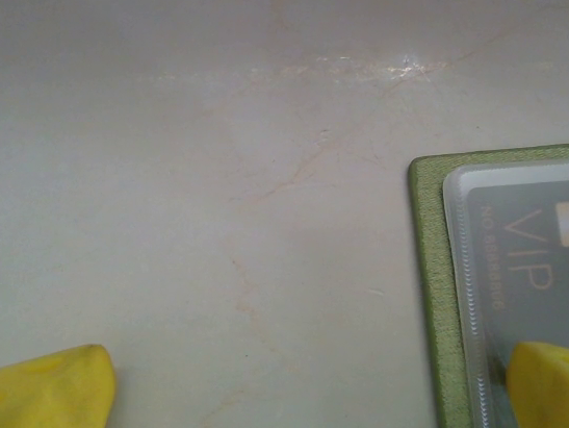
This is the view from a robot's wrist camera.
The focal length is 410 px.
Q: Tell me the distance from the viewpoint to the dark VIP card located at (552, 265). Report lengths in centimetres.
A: 9.4 centimetres
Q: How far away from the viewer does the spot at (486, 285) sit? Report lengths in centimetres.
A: 9.4 centimetres
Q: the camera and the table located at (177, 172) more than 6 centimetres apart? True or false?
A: True
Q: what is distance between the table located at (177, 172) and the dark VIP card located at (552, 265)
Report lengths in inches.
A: 3.8 inches
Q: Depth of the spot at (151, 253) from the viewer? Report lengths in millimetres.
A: 108 millimetres
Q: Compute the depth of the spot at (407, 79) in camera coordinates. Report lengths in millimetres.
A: 113 millimetres
